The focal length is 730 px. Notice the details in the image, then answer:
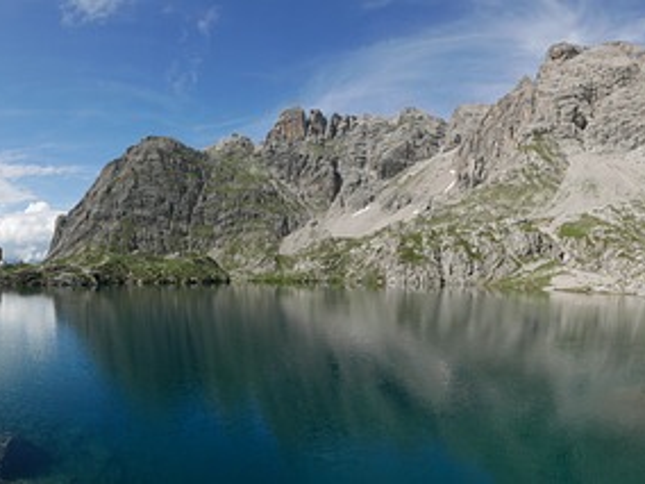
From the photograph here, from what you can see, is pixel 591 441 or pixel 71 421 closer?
pixel 591 441

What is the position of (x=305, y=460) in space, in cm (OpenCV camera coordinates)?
(-110, 1674, 5645)

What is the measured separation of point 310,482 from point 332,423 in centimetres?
1726

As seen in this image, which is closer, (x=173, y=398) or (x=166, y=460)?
(x=166, y=460)

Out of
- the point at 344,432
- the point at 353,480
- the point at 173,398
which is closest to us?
the point at 353,480

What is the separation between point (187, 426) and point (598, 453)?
3678 centimetres

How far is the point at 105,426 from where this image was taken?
6995 cm

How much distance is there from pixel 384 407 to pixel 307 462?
19.8 meters

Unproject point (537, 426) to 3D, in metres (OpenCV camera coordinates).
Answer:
(19.78, 16.95, 64.74)

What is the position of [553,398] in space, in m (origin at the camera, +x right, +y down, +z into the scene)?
(25.12, 17.08, 76.36)

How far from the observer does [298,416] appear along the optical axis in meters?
70.6

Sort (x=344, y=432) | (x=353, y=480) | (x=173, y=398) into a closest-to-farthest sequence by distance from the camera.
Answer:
(x=353, y=480) < (x=344, y=432) < (x=173, y=398)

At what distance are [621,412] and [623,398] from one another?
674cm

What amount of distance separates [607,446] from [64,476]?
40.7 metres

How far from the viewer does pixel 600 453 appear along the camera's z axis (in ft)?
179

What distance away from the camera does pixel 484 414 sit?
70.1 meters

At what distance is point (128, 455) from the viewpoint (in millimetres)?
59230

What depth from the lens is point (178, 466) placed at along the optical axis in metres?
55.6

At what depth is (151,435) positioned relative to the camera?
217 ft

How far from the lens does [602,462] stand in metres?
52.3

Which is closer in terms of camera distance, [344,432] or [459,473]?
[459,473]

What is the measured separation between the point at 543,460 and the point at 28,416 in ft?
157

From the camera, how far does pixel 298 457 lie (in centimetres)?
5703
